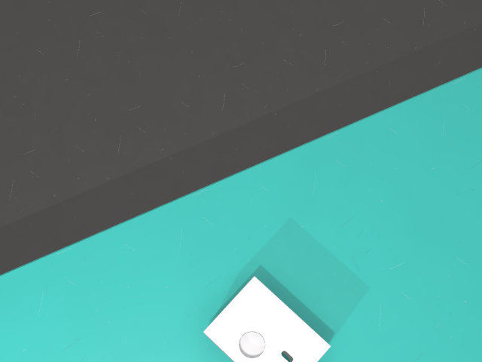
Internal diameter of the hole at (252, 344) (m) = 0.030
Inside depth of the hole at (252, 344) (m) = 0.010
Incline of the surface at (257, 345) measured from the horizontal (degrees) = 0
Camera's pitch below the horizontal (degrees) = 75
